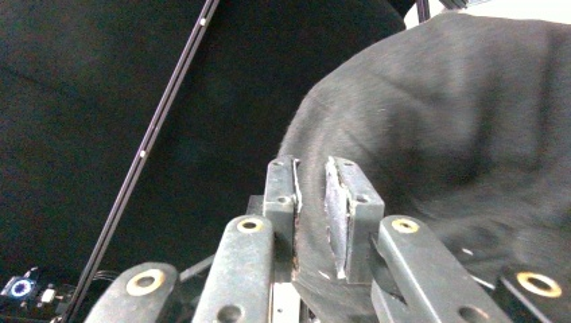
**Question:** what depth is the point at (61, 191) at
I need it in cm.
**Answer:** 105.9 cm or so.

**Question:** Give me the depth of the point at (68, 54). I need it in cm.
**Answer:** Its depth is about 95.7 cm.

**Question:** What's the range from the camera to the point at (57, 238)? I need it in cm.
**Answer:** Close to 110.0 cm.

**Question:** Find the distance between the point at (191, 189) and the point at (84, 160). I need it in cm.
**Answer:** I get 39.3 cm.

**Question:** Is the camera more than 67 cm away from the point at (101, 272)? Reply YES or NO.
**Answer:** YES

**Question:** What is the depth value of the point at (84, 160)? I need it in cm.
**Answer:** Looks like 105.2 cm.

